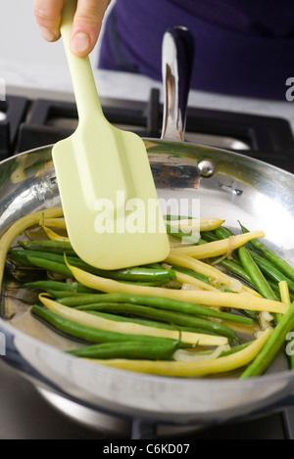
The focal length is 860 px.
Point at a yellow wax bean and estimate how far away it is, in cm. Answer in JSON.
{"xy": [180, 295], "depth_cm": 53.9}
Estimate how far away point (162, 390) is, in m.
0.417
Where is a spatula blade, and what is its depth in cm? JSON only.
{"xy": [109, 199], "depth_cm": 53.8}
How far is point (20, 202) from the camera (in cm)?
60.7
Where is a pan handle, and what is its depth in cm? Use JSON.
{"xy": [176, 80], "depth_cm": 64.7}
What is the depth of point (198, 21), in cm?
82.1
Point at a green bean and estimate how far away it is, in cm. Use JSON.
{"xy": [155, 303], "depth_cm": 52.8}
